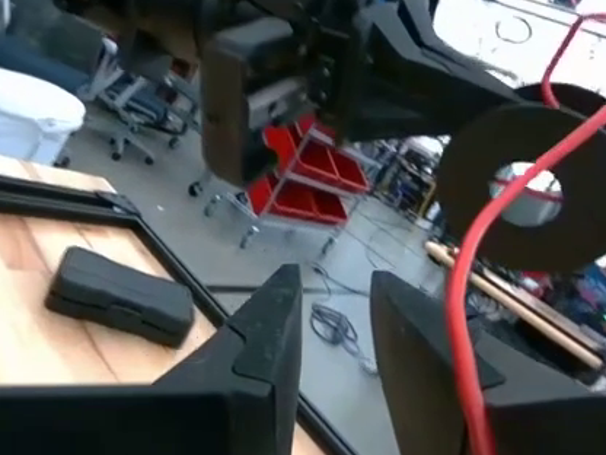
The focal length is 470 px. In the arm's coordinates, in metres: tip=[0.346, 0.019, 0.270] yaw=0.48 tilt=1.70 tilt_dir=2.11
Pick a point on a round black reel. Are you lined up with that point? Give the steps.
Round black reel: pixel (597, 190)
Where the gripper would land, going straight down: below the picture
Error right in the picture ≈ 0.077 m
Error up in the picture ≈ 0.053 m
Picture right, in the arm's axes = (cos(yaw), sin(yaw)) = (cos(0.48), sin(0.48)) = (0.887, 0.462)
Picture up, in the arm's axes = (-sin(yaw), cos(yaw)) = (-0.462, 0.887)
Move = error right · picture right + error up · picture up = 0.077 · (0.887, 0.462) + 0.053 · (-0.462, 0.887) = (0.044, 0.083) m
Goal = tip + move = (0.346, 0.019) + (0.044, 0.083) = (0.390, 0.102) m
Length of the move = √(0.044² + 0.083²) = 0.094 m
Lined up (within 0.02 m)? 0.094 ≥ 0.02, so no
